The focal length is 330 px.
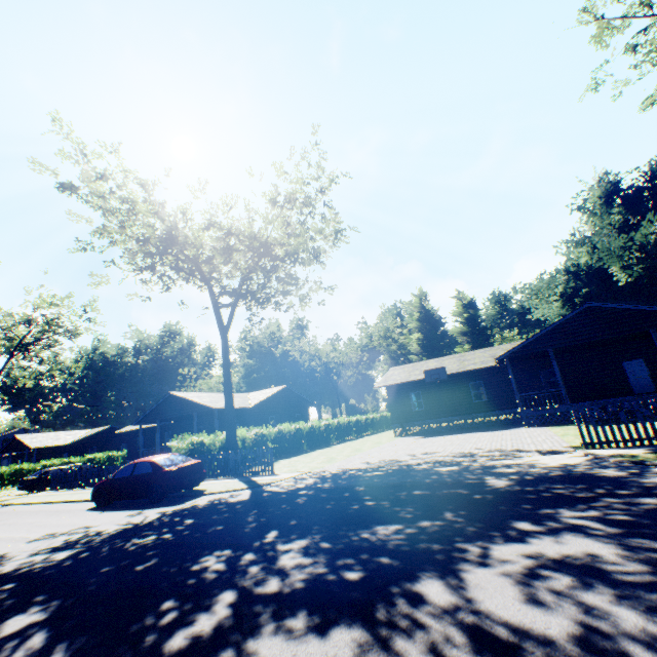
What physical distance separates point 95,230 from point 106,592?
2664cm

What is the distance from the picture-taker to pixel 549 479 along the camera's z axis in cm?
748

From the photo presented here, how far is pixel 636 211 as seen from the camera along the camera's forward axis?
1230 inches

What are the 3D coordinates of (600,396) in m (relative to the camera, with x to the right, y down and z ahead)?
(18.91, 4.75, 22.88)

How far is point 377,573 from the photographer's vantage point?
429 cm

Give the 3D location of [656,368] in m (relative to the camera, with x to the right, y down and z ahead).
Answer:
(21.75, 2.62, 21.78)

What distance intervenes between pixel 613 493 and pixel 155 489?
13.9m

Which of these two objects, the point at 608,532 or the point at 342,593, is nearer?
the point at 342,593

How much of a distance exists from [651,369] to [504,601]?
27105 mm

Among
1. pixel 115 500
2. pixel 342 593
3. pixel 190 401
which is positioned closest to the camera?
pixel 342 593

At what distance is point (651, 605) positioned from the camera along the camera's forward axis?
9.66 ft

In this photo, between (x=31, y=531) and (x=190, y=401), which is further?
(x=190, y=401)

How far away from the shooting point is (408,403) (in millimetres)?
28891

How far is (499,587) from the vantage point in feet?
11.7

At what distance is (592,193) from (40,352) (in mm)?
69508

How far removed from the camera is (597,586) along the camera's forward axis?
3.32m

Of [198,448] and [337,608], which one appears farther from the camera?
[198,448]

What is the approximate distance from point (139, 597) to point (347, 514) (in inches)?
157

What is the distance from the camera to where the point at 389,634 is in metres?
3.06

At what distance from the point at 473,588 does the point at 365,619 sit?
4.10 feet

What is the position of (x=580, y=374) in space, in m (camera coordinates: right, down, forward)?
(18.11, 3.28, 23.61)

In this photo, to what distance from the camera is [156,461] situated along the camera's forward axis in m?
13.0

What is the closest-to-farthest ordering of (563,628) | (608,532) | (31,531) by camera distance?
(563,628)
(608,532)
(31,531)
